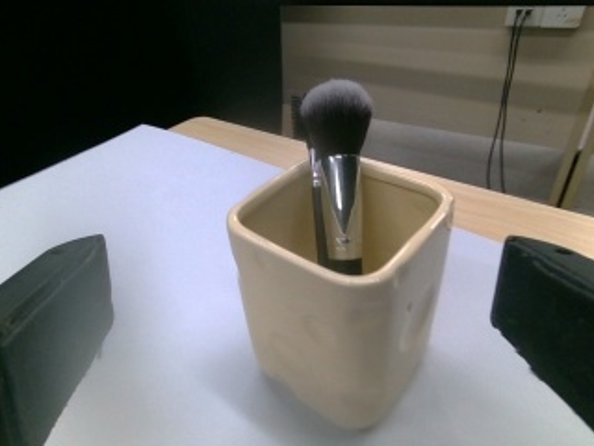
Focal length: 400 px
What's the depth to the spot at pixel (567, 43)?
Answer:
about 44.3 inches
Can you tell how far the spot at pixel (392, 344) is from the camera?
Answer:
about 6.8 inches
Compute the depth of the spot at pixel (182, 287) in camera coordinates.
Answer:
about 11.8 inches
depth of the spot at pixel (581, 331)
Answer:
about 2.8 inches
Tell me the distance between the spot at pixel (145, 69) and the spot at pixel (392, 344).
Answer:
about 36.8 inches
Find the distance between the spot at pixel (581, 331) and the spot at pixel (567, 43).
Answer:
about 52.8 inches
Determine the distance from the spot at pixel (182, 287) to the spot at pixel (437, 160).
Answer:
about 54.8 inches
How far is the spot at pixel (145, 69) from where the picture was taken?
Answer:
about 36.0 inches
